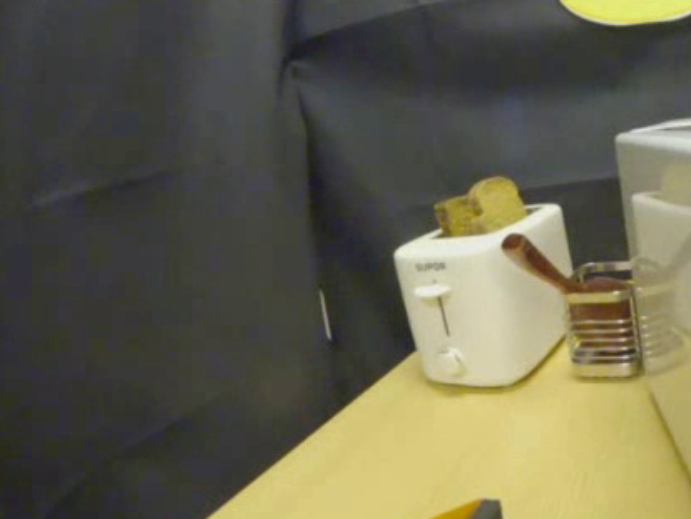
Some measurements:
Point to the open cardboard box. There isn't an open cardboard box in this view.
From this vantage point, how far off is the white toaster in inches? Around 20.1 in.
